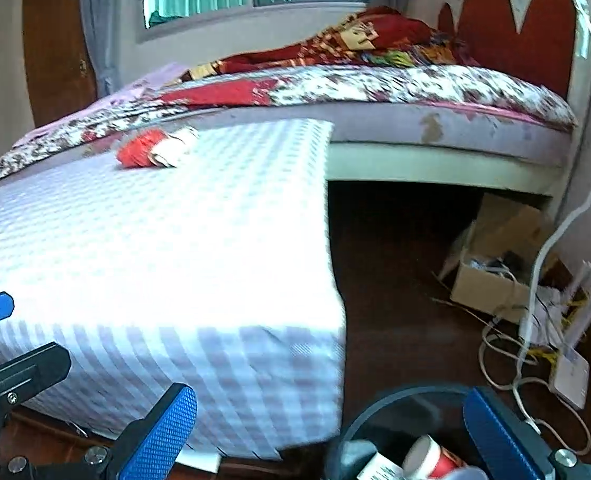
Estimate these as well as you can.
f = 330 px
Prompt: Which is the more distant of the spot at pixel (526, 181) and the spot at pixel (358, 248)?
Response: The spot at pixel (358, 248)

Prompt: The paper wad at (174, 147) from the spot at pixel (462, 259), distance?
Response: 69.4 cm

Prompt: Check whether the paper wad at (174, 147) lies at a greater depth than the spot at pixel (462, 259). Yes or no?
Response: No

